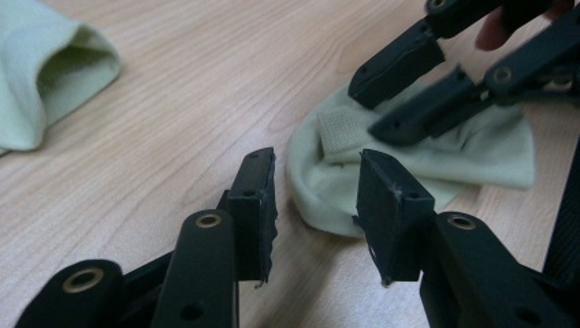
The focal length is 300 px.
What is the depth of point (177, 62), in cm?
15.4
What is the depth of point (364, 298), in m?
0.106
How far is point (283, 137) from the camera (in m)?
0.138
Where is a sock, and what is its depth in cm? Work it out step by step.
Position in the image: (479, 149)
Endpoints: (287, 180), (521, 113)
Size in the image = sqrt((521 - 287)^2 + (180 - 113)^2) = 243 px
True size: about 10.4 cm
Depth = focal length * true size / size in the image = 300 * 10.4 / 243 = 12.8 cm
